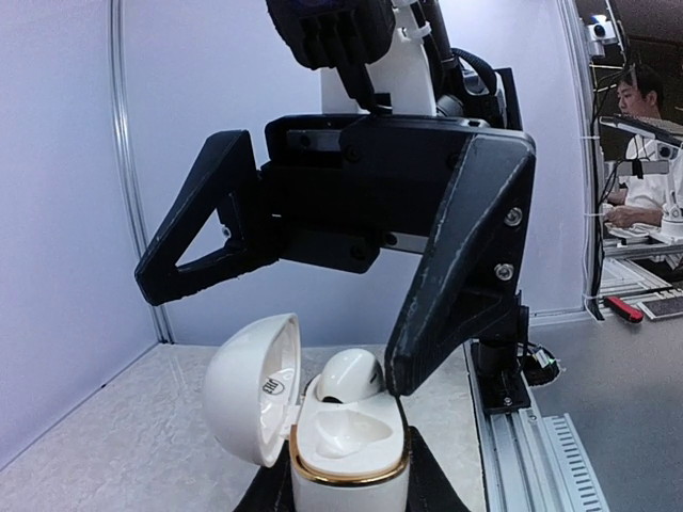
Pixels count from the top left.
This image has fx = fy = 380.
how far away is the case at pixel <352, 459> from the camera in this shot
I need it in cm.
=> 5.8
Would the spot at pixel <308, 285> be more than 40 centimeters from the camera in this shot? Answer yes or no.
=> yes
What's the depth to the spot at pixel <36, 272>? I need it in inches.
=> 21.7
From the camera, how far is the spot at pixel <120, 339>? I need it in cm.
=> 76.0
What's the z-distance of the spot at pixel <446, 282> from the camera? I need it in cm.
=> 8.4
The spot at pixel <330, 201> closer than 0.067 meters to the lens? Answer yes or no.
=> no
